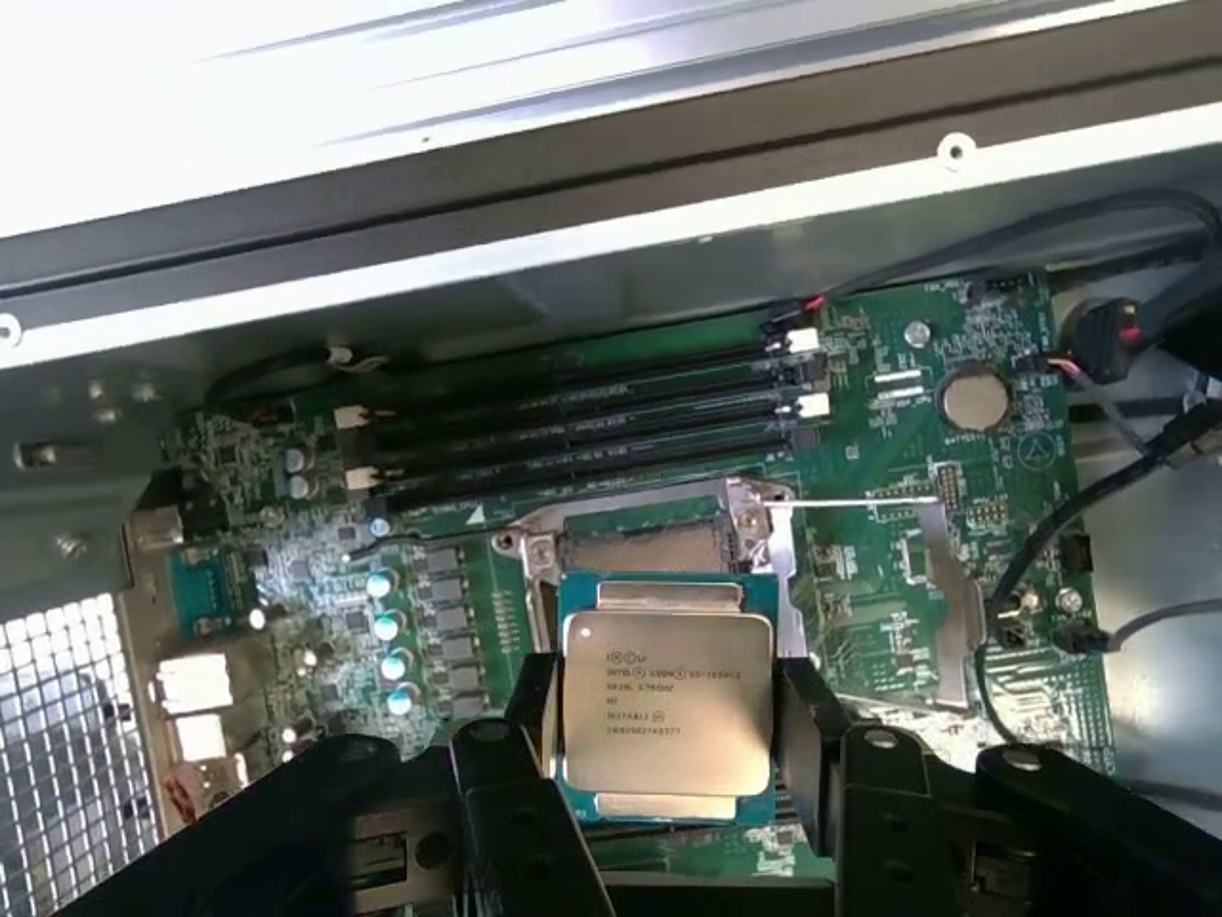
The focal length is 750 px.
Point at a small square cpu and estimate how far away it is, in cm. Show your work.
Position in the image: (669, 654)
Edges: (666, 819), (669, 575)
Span in the image = √((669 − 666)² + (819 − 575)²) = 244 px
Real span ≈ 4.5 cm
Distance from the camera = focal length × real span / span in the image = 750 × 4.5 / 244 = 13.8 cm
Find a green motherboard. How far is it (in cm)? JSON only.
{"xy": [363, 501], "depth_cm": 25.5}
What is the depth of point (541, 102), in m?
0.277
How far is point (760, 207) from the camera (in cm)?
10.2
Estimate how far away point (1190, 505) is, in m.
0.257
